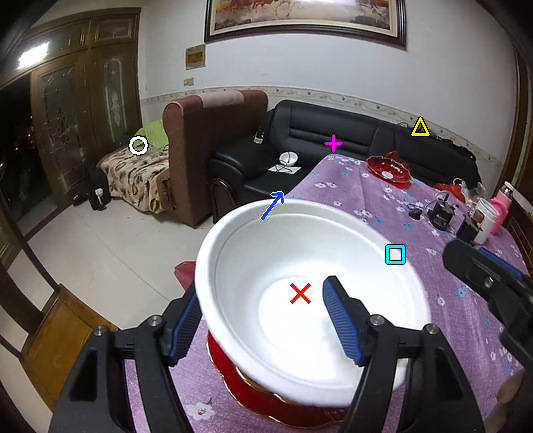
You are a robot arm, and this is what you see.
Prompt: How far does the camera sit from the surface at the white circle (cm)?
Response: In camera coordinates, the surface at the white circle has a depth of 200 centimetres.

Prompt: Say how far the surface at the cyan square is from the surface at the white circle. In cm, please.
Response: Between the surface at the cyan square and the surface at the white circle, the distance is 268 centimetres.

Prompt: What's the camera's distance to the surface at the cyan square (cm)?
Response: The photo places the surface at the cyan square at a depth of 14 centimetres.

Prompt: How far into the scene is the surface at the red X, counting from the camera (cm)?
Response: The z-distance from the camera to the surface at the red X is 13 centimetres.

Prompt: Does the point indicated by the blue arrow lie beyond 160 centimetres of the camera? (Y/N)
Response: N

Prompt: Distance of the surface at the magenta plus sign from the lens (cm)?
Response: From the viewpoint of this photo, the surface at the magenta plus sign is 137 centimetres away.

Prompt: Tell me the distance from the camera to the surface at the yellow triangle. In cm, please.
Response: Measured from the camera, the surface at the yellow triangle is 115 centimetres away.

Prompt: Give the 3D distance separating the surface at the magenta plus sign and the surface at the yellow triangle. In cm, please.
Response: The estimated distance from the surface at the yellow triangle to the surface at the magenta plus sign is 80 centimetres.

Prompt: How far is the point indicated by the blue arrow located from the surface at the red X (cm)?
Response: The distance separating the point indicated by the blue arrow and the surface at the red X is roughly 107 centimetres.

